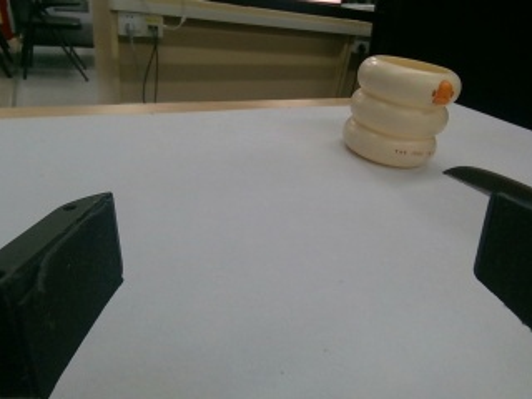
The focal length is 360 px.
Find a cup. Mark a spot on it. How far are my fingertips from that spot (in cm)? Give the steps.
Where the fingertips would meet: pixel (291, 205), depth ≈ 11.2 cm
Cup: pixel (401, 110), depth ≈ 35.5 cm
Forward = object depth − fingertip depth = 35.5 − 11.2 = 24.3 cm
Right of the fingertips ≈ 13.0 cm
Down from the fingertips ≈ -9.0 cm
Distance = √(forward² + right² + down²) = √(24.3² + 13.0² + (-9.0)²) = 29.0 cm
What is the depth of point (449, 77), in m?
0.346
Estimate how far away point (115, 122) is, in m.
0.402
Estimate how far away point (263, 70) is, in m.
1.788
